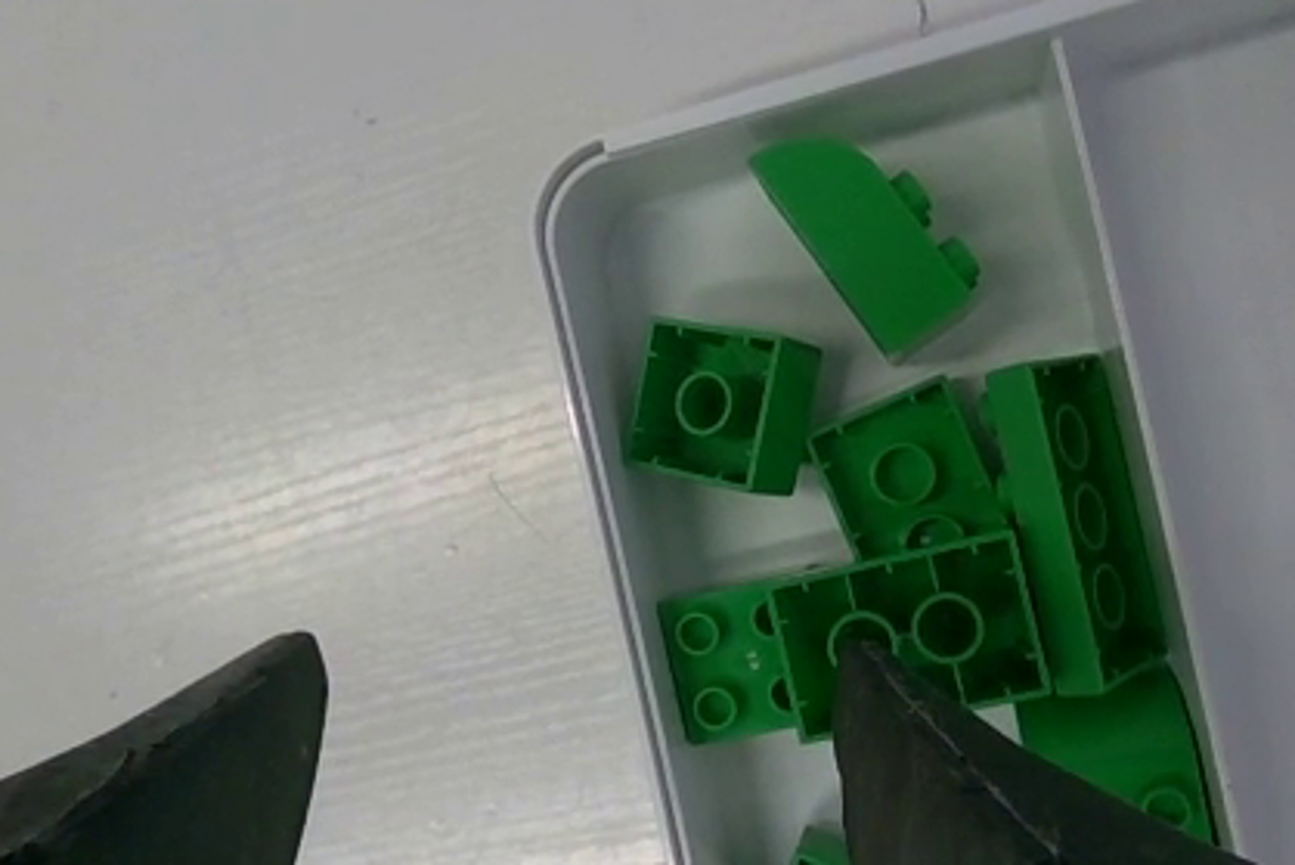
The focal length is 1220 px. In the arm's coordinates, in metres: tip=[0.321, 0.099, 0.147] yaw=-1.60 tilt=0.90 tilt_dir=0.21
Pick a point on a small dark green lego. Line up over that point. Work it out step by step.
Small dark green lego: at (726, 392)
Spot straight below the gripper: (745, 601)
Offset right in the image ≈ -0.003 m
Offset up in the image ≈ 0.042 m
Image right, in the arm's axes = (cos(yaw), sin(yaw)) = (cos(-1.60), sin(-1.60)) = (-0.029, -1.000)
Image up, in the arm's axes = (-sin(yaw), cos(yaw)) = (1.000, -0.029)
Move = offset right · image right + offset up · image up = -0.003 · (-0.029, -1.000) + 0.042 · (1.000, -0.029) = (0.042, 0.002) m
Target = tip + move = (0.321, 0.099) + (0.042, 0.002) = (0.363, 0.101) m
Length of the move = √(0.042² + 0.002²) = 0.042 m
Lined up before the move (within 0.02 m)? 0.042 ≥ 0.02, so no
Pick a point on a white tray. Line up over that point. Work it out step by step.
White tray: at (1268, 168)
Spot straight below the gripper: (745, 601)
Offset right in the image ≈ 0.102 m
Offset up in the image ≈ 0.087 m
Image right, in the arm's axes = (cos(yaw), sin(yaw)) = (cos(-1.60), sin(-1.60)) = (-0.029, -1.000)
Image up, in the arm's axes = (-sin(yaw), cos(yaw)) = (1.000, -0.029)
Move = offset right · image right + offset up · image up = 0.102 · (-0.029, -1.000) + 0.087 · (1.000, -0.029) = (0.084, -0.105) m
Target = tip + move = (0.321, 0.099) + (0.084, -0.105) = (0.405, -0.006) m
Length of the move = √(0.084² + (-0.105)²) = 0.134 m
Lined up before the move (within 0.02 m)? 0.134 ≥ 0.02, so no
